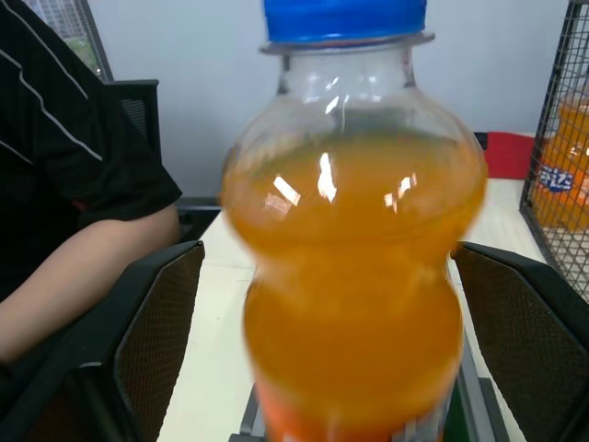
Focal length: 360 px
- The spot at x=529, y=331 is how far from the camera?
- around 6.9 centimetres
- I'd like the distance from the camera to the spot at x=531, y=394.
- around 6.9 centimetres
- Tell me the distance from the camera to the spot at x=536, y=240.
- around 35.3 centimetres
- Is the spot at x=114, y=57 further away from the camera than the spot at x=58, y=278?
- yes
- In three-dimensional space, how far apart are the spot at x=91, y=217 and the spot at x=549, y=288?
- around 46.6 centimetres
- Check which of the spot at x=549, y=288 and the spot at x=91, y=217 is farther from the camera.
- the spot at x=91, y=217
- Estimate the distance that separates the spot at x=536, y=240 and the spot at x=114, y=57.
- around 92.6 centimetres
